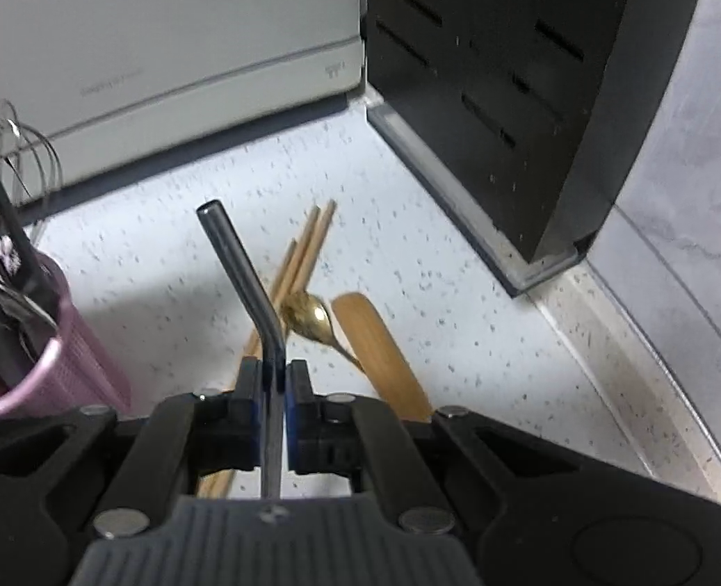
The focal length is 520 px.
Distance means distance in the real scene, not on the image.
distance from point 38,272 to point 155,5 is roughly 0.20 meters
The image puts point 94,549 at a depth of 0.05 meters.
Given point 669,232 and point 539,55, the farther one from the lens is point 669,232.
The scene depth at point 300,157 is 0.39 meters.
The distance between the lens and point 38,272 is 0.18 meters.
The camera is separated from point 155,5 by 0.27 meters.
The Euclidean distance from point 300,157 to point 669,232 measures 0.27 meters.
From where the picture was taken, point 348,267 is about 0.34 meters away.
